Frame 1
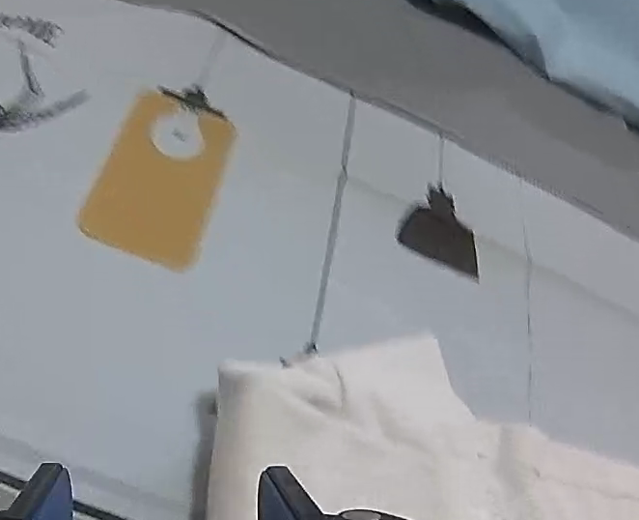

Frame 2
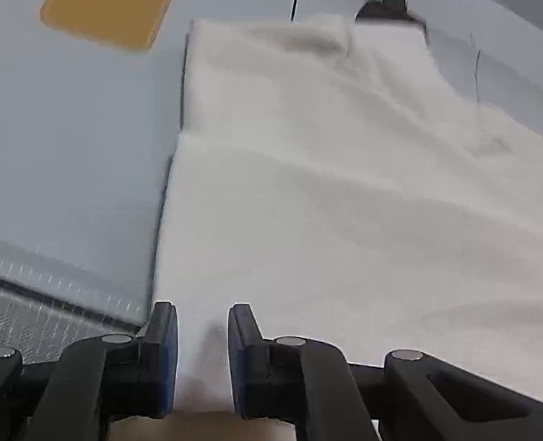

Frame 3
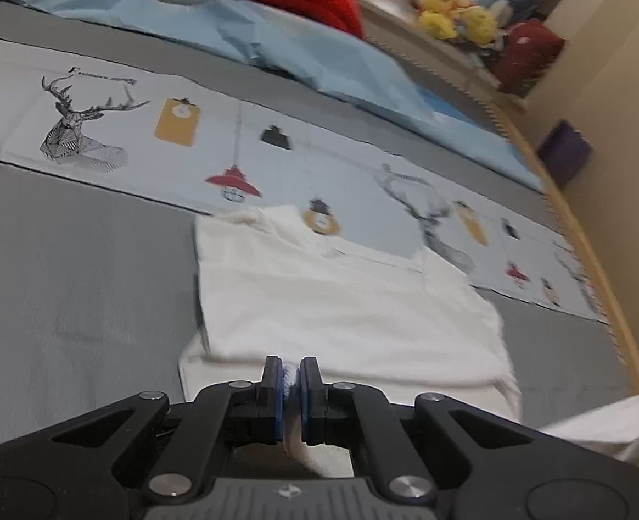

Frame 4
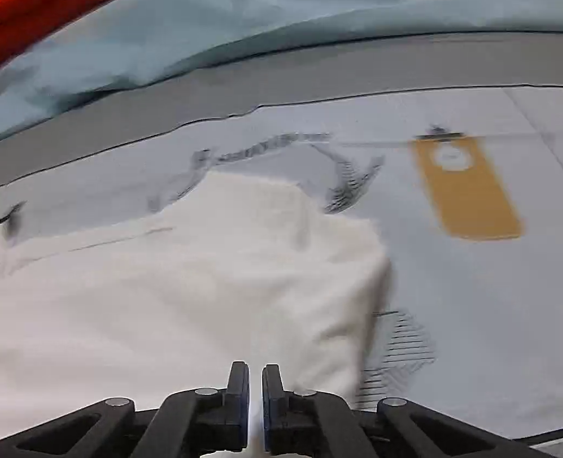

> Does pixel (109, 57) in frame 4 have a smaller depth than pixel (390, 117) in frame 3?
Yep
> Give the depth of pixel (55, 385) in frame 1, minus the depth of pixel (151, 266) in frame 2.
73 mm
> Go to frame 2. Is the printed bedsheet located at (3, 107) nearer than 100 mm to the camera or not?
Nope
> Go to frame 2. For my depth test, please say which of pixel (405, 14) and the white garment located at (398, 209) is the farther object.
Pixel (405, 14)
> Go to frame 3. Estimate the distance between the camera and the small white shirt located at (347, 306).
504 mm
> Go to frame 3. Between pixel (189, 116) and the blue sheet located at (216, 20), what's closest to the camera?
Pixel (189, 116)
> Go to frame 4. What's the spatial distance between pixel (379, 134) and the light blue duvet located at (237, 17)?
298 mm
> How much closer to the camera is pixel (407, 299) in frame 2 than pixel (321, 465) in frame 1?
54 mm
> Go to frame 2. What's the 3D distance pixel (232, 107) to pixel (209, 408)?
142 mm
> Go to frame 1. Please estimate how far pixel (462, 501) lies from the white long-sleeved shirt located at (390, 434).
51 mm
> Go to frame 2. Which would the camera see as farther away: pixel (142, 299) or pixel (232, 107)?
Pixel (232, 107)
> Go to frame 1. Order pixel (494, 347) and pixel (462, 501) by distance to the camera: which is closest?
Pixel (462, 501)
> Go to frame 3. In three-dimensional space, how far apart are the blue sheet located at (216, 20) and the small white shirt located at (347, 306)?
713 mm
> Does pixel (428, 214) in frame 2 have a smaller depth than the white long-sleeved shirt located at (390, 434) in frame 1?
Yep
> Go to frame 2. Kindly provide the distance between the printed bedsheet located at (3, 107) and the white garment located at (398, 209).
198 mm
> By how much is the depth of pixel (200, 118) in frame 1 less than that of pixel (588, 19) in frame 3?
852 mm
